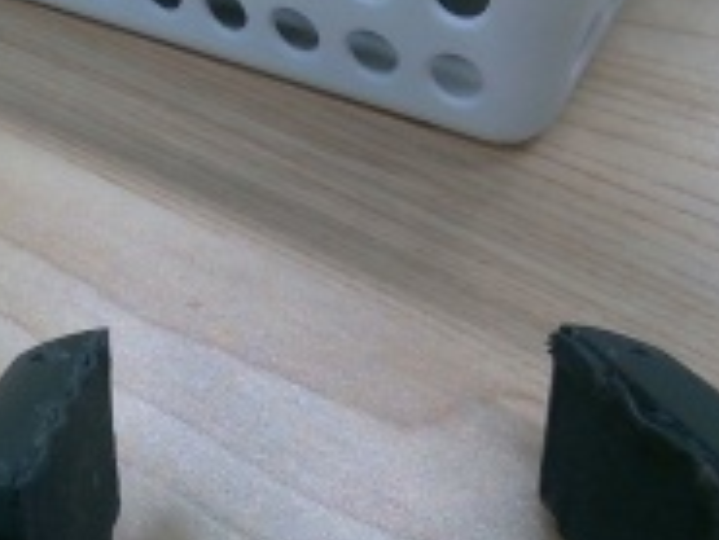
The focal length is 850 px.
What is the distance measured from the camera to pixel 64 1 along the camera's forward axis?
0.551 feet

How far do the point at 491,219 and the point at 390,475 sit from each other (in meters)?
0.05

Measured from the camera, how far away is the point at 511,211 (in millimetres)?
137

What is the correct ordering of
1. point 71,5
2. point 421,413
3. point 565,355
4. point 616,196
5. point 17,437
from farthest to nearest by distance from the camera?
point 71,5, point 616,196, point 421,413, point 565,355, point 17,437

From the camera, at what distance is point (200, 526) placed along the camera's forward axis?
10.8cm

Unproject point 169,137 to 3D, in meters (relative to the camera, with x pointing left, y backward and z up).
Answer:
(0.034, -0.151, 0.024)

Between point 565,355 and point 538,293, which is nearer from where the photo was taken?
point 565,355

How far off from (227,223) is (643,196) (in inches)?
2.58

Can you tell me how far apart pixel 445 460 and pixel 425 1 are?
64mm

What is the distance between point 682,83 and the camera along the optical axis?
0.499ft

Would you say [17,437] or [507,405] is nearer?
[17,437]

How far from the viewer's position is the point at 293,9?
137mm

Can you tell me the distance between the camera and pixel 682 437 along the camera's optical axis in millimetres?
72

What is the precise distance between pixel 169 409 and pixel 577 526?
2.25 inches

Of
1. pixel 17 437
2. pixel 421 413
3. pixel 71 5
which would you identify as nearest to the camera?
pixel 17 437

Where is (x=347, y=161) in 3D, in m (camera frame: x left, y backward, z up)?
(0.002, -0.145, 0.018)

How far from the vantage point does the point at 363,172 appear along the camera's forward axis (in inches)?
5.66

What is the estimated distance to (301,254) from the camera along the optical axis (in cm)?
13.4

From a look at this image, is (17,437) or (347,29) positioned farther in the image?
(347,29)

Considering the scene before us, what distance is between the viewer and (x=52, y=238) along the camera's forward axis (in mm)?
139

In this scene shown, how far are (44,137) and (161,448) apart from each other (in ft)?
0.23

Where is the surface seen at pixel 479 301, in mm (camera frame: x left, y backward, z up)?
(-17, -127, -5)

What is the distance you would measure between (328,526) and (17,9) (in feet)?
0.43
